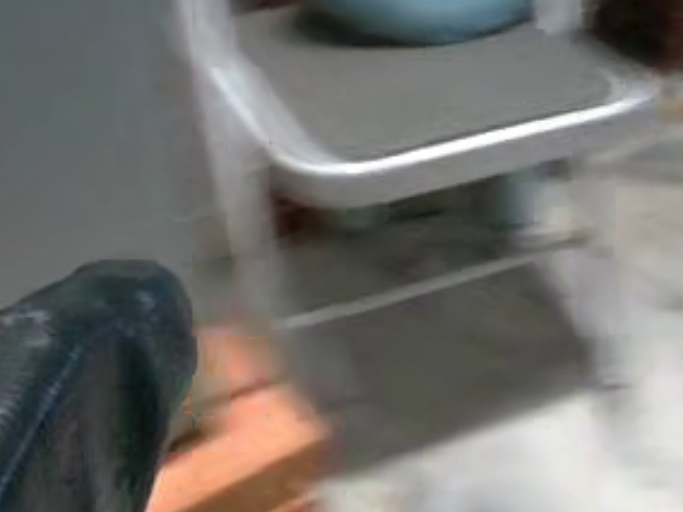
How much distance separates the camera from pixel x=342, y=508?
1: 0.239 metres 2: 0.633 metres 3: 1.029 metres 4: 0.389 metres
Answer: 3
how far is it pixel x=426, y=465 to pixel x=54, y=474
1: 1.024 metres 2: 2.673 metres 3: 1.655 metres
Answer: 1
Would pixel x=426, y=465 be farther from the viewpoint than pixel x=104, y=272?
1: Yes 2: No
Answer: 1
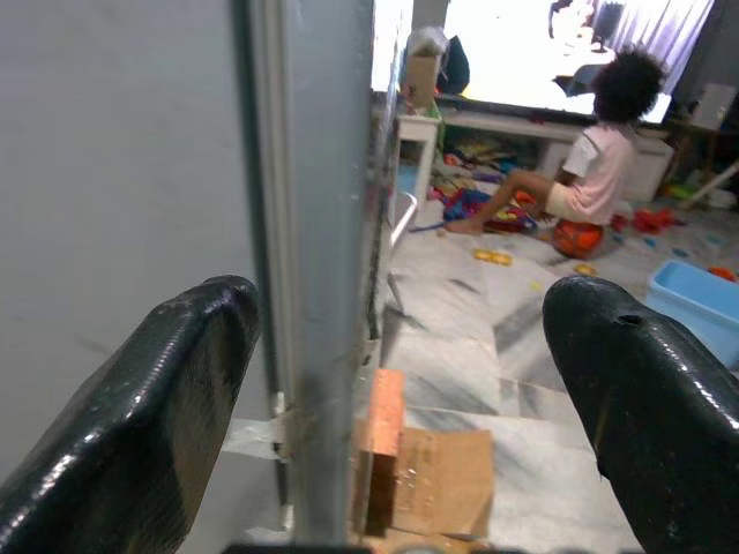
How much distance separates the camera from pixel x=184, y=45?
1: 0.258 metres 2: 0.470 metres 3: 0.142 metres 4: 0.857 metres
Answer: 3
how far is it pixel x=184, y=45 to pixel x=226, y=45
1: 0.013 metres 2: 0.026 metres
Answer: 1
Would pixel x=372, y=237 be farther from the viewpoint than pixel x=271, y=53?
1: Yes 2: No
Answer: 1
